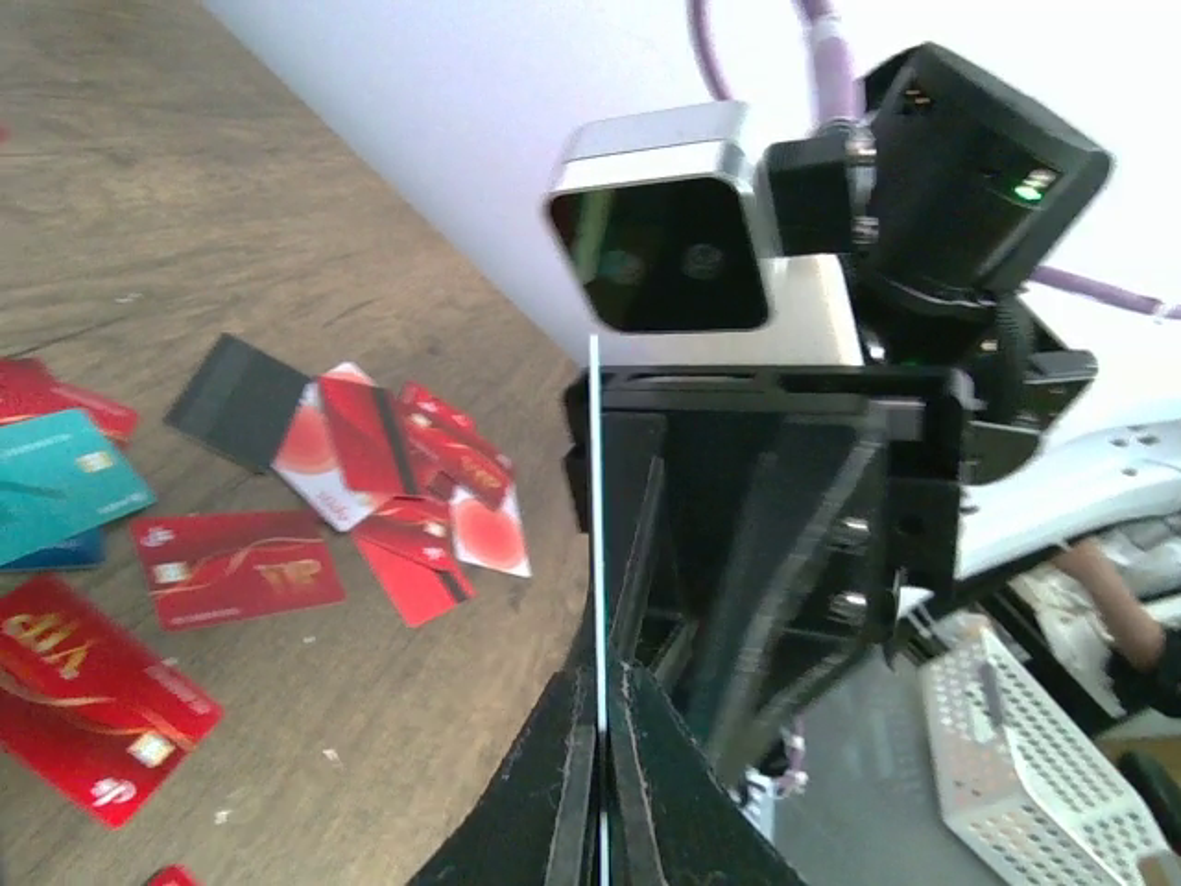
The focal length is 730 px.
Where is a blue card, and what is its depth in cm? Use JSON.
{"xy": [67, 480], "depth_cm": 29.1}
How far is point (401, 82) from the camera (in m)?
0.677
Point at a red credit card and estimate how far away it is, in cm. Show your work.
Location: (214, 567)
Opposite edges: (146, 576), (327, 546)
Size in the image = sqrt((327 - 146)^2 + (576 - 546)^2) = 183 px
True size ≈ 8.3 cm
Distance = focal length * true size / size in the image = 730 * 8.3 / 183 = 33.1 cm
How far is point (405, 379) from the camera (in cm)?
49.6
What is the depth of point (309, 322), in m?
0.465
